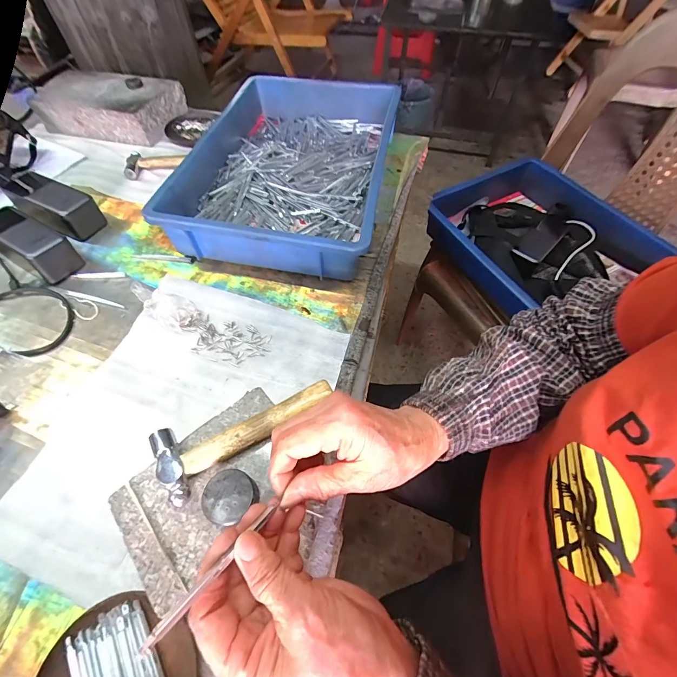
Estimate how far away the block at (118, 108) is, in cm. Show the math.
Edge pixels: (34, 96), (184, 113)
True size ≈ 31.1 cm
Size in pixels = √((184 − 34)² + (113 − 96)²) = 151 px
Focal length ≈ 340 px
Depth = focal length × true size / size in pixels = 340 × 31.1 / 151 = 70.0 cm
